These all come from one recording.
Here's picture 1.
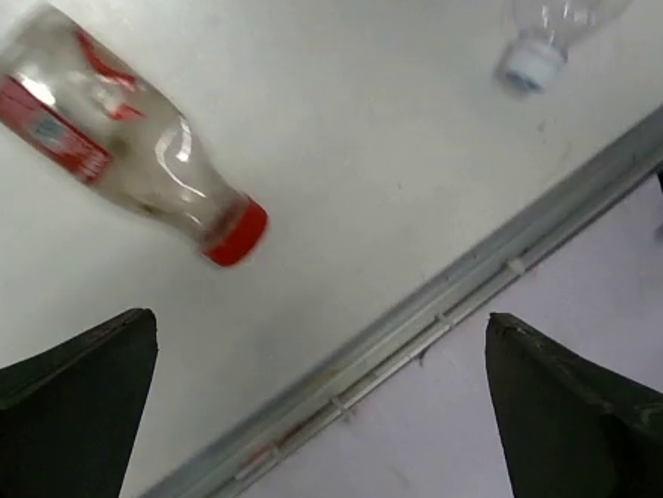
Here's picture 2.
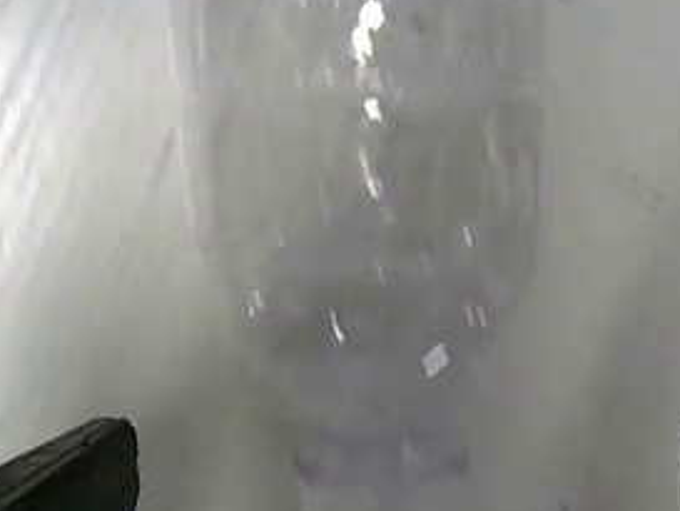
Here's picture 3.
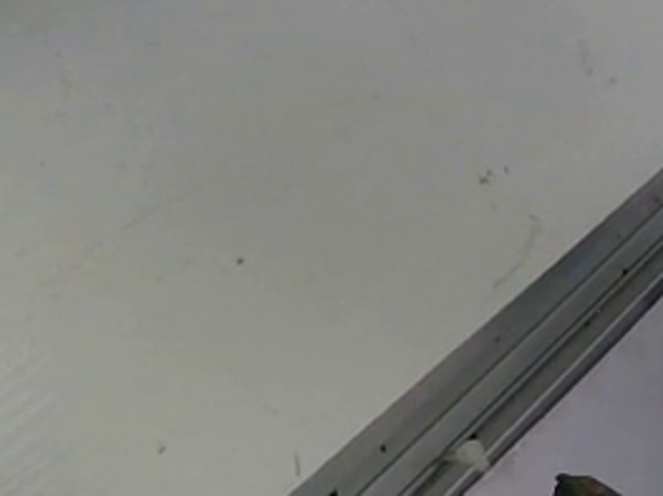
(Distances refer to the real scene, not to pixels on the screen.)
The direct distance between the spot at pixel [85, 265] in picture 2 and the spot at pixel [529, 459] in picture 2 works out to 10.3 centimeters.
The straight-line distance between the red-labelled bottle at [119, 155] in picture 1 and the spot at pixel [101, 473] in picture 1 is 19.7 centimeters.
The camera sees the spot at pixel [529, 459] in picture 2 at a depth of 21.4 centimeters.
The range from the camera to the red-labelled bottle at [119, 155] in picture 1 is 28.4 centimeters.
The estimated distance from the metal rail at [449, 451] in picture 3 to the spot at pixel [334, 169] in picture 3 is 10.3 centimeters.
